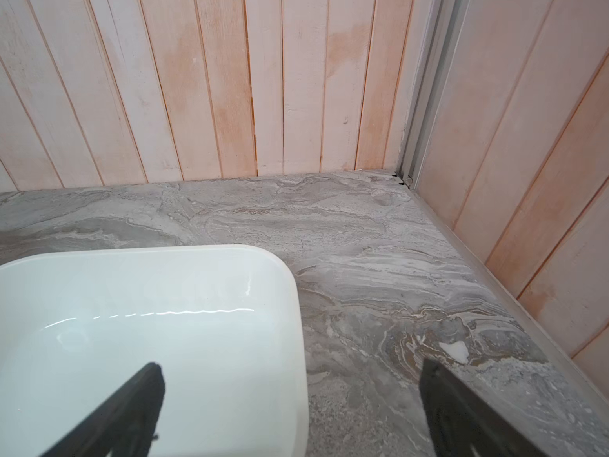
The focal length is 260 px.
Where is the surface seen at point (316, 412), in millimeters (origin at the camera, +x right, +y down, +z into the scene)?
(8, 119, 183)

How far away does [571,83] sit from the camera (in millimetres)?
261

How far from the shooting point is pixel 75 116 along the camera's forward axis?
39.5 cm

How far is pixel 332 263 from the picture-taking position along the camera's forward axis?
0.297 m

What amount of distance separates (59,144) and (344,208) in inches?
18.75

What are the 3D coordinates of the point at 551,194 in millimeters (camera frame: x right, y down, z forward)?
(253, -33, 286)

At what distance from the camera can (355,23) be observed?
386mm

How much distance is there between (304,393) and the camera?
0.131 metres

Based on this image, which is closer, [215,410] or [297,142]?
[215,410]

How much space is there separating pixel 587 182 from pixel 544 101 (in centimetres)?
9.0

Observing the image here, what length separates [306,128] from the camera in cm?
45.6

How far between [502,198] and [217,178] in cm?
43.6

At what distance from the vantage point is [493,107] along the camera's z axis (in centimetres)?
34.2

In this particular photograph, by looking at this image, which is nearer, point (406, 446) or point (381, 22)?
point (406, 446)

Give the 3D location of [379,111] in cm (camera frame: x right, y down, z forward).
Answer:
(12.7, -18.9, 45.8)

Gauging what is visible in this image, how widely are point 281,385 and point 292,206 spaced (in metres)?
0.238

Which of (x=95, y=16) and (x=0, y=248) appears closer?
(x=0, y=248)

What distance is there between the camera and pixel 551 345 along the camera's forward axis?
0.292 metres

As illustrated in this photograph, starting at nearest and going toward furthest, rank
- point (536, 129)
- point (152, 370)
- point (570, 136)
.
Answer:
1. point (152, 370)
2. point (570, 136)
3. point (536, 129)

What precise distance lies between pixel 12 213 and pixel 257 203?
1.153 ft

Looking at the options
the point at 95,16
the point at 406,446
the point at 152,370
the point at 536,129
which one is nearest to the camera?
the point at 152,370

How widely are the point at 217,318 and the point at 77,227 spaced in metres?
0.259

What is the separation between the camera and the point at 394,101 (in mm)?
453
